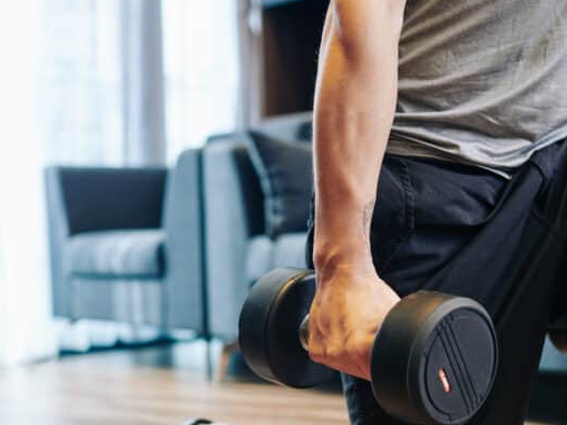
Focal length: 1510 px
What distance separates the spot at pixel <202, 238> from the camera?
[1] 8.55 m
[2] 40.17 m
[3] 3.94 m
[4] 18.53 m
[3]
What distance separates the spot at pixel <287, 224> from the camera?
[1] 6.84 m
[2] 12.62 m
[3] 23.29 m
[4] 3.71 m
[4]
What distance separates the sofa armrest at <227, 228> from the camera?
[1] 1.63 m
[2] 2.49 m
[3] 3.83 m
[3]
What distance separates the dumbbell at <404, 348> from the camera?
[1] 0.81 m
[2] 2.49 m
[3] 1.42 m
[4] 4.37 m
[3]
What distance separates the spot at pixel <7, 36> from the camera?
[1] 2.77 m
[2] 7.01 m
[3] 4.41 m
[3]
